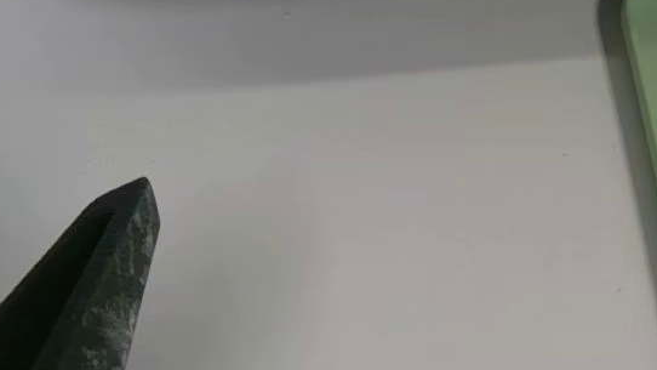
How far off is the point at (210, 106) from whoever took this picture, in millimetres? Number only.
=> 342
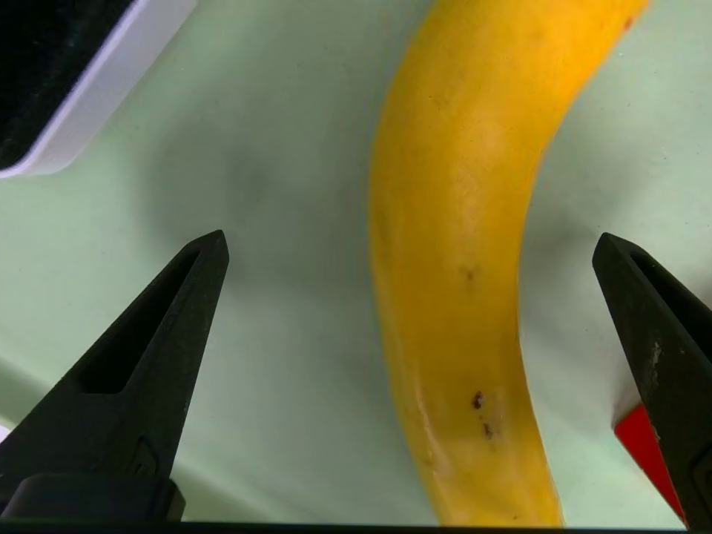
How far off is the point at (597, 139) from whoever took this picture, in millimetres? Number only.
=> 126
